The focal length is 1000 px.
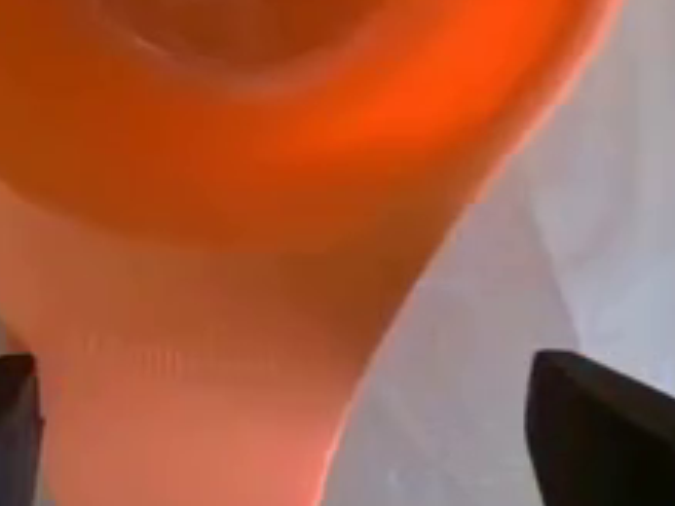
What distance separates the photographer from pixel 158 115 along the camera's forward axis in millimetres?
117

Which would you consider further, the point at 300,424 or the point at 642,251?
the point at 642,251

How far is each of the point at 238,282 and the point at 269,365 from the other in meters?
0.012

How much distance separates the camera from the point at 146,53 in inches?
4.88

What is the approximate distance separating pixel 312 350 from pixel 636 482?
1.39 inches

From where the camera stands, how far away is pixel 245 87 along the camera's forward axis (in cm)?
12.4

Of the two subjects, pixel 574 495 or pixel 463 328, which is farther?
pixel 463 328

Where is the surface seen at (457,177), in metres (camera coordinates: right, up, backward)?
(0.011, 0.008, -0.102)

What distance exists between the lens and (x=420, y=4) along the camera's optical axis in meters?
0.123

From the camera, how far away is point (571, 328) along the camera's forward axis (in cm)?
14.5

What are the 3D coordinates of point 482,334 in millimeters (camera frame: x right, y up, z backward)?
(20, -11, -145)

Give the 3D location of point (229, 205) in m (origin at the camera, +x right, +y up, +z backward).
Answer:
(-0.012, 0.005, -0.105)

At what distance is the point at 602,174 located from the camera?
0.461ft

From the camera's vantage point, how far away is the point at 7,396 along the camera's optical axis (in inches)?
3.50

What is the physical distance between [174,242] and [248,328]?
0.043ft

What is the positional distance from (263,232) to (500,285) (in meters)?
0.051

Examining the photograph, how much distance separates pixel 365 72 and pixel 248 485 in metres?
0.052

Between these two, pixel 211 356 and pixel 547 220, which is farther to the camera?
pixel 547 220

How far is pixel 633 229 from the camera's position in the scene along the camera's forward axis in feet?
0.467

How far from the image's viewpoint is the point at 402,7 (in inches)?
4.90
